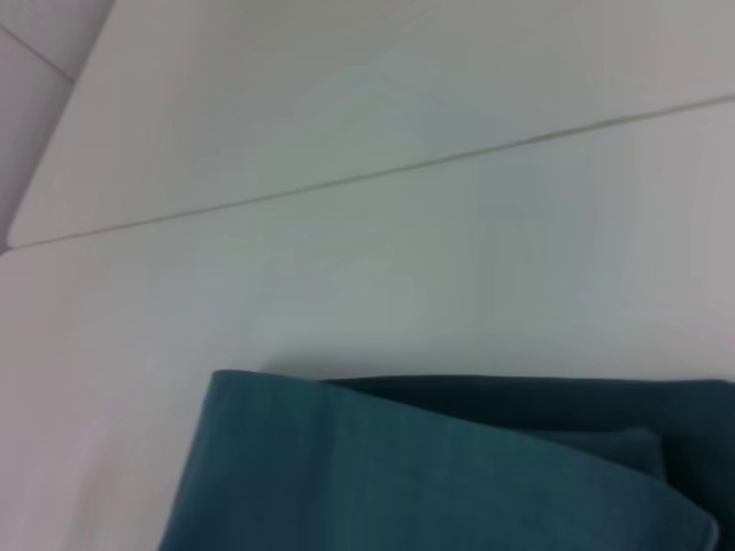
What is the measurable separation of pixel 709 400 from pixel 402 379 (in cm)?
12.9

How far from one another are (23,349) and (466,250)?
0.404 metres

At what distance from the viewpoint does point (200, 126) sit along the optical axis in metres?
0.565

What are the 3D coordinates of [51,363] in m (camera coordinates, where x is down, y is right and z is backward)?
(0.064, -0.242, -0.526)

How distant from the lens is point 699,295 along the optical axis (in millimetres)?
260

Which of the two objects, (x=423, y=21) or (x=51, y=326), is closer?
(x=423, y=21)

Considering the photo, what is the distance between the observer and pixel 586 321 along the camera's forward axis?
11.05 inches

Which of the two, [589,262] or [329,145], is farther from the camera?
[329,145]

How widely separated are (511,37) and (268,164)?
0.182m

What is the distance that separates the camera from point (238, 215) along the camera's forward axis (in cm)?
47.1

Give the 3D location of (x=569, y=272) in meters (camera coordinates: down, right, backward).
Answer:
(-0.002, 0.083, -0.296)

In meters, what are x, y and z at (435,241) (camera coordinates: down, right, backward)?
(-0.018, 0.031, -0.351)

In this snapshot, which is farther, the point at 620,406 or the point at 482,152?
the point at 482,152

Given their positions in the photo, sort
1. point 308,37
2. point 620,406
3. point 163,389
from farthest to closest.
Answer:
point 308,37 > point 163,389 > point 620,406

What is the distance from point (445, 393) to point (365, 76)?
246 millimetres

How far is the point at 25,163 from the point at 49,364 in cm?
32.2

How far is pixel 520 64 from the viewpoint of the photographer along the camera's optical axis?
1.241ft

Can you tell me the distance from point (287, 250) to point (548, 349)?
0.190 m

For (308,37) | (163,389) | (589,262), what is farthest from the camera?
(308,37)

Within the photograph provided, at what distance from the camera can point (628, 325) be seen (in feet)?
0.885

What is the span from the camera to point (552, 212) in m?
0.318

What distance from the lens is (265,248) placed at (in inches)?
17.12

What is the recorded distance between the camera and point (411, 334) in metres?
0.328
